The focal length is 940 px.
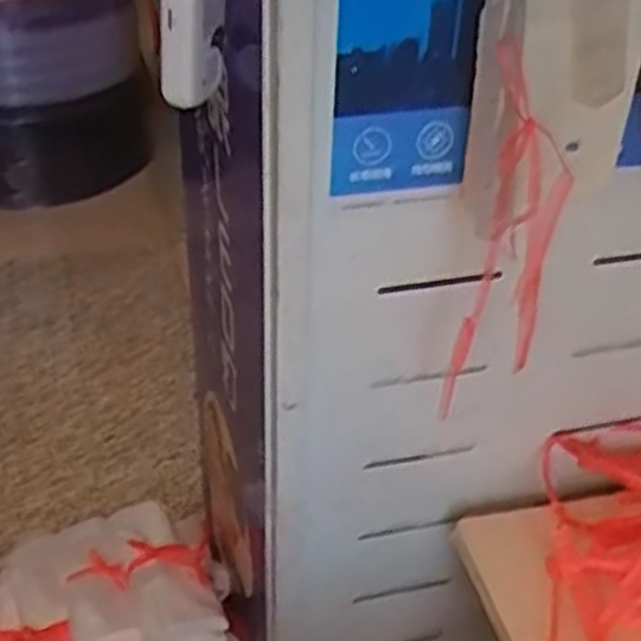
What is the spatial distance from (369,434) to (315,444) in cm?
4.2

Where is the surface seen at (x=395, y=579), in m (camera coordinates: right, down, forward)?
(0.063, 0.220, 0.793)

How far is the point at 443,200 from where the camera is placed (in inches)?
23.28

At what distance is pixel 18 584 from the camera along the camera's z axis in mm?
998

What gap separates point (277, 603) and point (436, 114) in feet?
1.392

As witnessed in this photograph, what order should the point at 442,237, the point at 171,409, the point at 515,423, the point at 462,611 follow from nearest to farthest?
1. the point at 442,237
2. the point at 515,423
3. the point at 462,611
4. the point at 171,409

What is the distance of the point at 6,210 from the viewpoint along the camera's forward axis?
1.944 meters

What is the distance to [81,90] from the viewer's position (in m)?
1.855

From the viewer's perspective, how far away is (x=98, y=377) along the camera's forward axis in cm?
148.8

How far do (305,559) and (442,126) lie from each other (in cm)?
36.9

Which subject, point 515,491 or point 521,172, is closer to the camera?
point 521,172

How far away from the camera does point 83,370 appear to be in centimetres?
149.8

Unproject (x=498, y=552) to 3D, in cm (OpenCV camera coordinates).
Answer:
(13.3, 17.4, 70.4)

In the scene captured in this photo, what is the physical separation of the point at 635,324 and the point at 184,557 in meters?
0.518

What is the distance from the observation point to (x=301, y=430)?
658mm

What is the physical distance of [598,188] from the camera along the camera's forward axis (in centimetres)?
60.7

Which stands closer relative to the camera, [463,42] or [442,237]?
[463,42]

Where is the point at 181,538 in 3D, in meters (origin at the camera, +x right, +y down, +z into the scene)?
(-0.147, 0.231, 0.986)

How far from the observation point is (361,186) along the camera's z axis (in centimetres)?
56.8

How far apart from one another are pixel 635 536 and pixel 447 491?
14.4 centimetres

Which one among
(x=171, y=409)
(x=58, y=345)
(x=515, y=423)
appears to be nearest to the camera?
(x=515, y=423)

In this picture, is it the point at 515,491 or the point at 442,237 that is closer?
the point at 442,237

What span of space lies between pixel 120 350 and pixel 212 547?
1.969 feet
